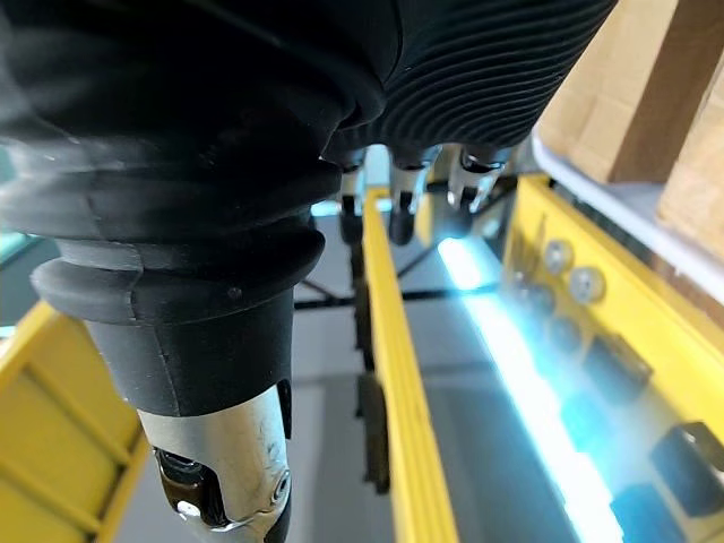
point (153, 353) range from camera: 0.07 meters
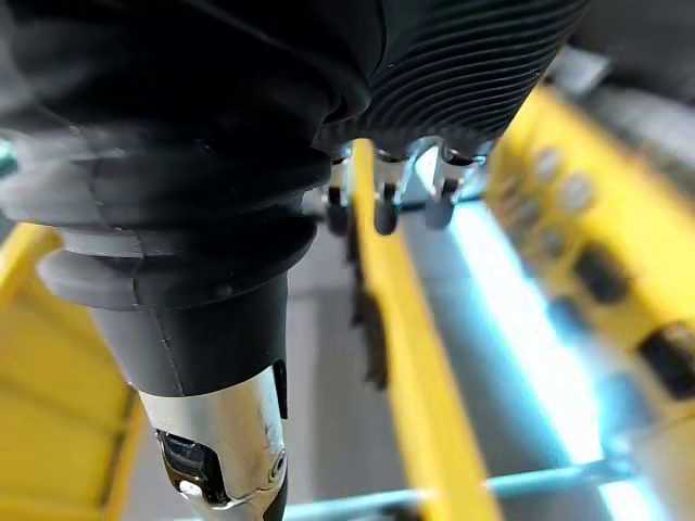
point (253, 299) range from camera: 0.07 meters
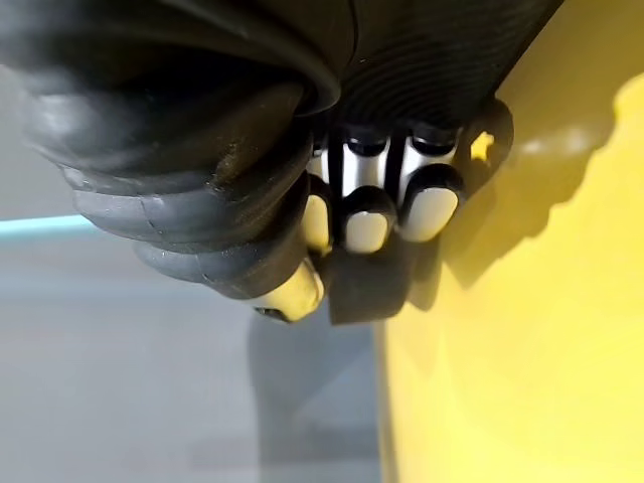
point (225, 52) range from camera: 0.05 meters
